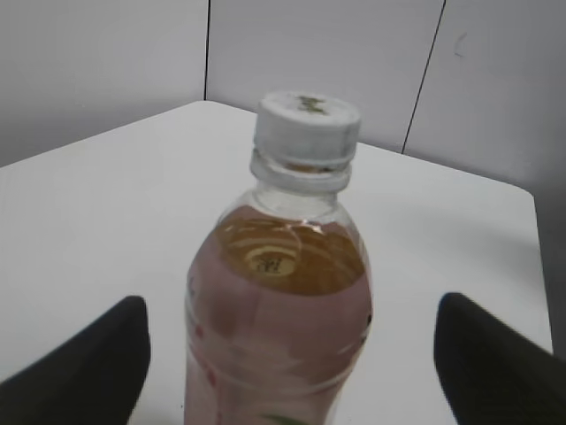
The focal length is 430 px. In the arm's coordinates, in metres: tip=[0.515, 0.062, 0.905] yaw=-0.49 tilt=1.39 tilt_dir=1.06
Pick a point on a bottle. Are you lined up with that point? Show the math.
Bottle: pixel (279, 328)
Where the gripper would land if lowered straight down: (292, 326)
Error right in the picture ≈ -0.004 m
Error up in the picture ≈ -0.007 m
Picture right, in the arm's axes = (cos(yaw), sin(yaw)) = (cos(-0.49), sin(-0.49)) = (0.882, -0.471)
Picture up, in the arm's axes = (-sin(yaw), cos(yaw)) = (0.471, 0.882)
Move = error right × picture right + error up × picture up = -0.004 × (0.882, -0.471) + (-0.007) × (0.471, 0.882) = (-0.007, -0.004) m
Goal = tip + move = (0.515, 0.062) + (-0.007, -0.004) = (0.508, 0.058) m
Distance to move = √((-0.007)² + (-0.004)²) = 0.008 m
Lined up (within 0.02 m)? 0.008 < 0.02, so yes
